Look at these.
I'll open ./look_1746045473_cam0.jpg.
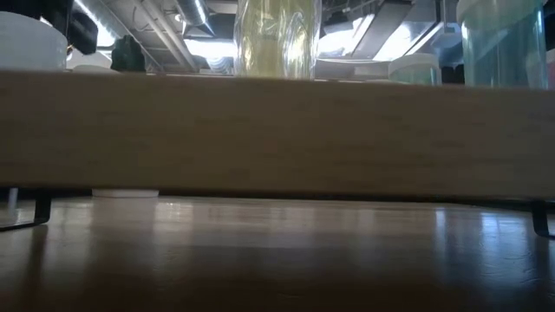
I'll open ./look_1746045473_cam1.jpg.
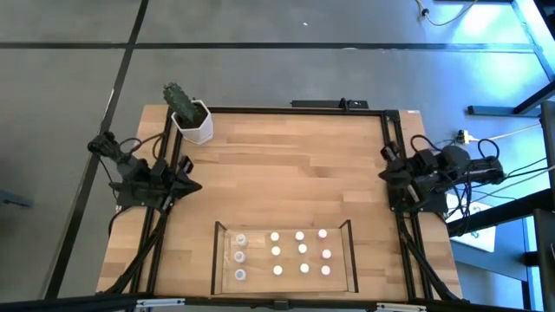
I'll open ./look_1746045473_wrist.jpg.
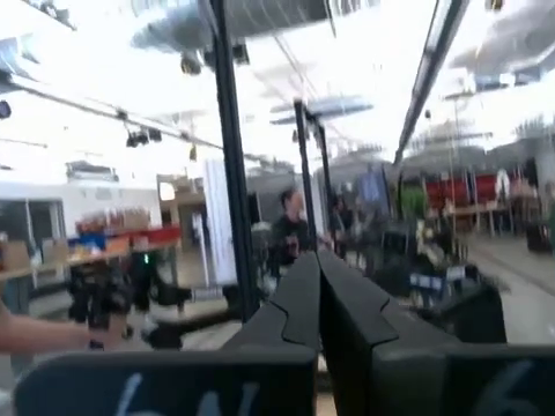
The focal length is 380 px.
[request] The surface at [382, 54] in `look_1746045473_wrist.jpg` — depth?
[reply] 336 centimetres
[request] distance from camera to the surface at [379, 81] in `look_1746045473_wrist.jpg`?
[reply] 386 centimetres
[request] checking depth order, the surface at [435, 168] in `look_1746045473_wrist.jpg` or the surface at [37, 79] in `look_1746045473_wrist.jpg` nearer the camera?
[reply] The surface at [37, 79] in `look_1746045473_wrist.jpg`
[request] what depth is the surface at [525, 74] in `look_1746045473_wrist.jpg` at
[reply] 393 centimetres
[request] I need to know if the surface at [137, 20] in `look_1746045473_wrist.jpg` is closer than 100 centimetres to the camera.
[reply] No
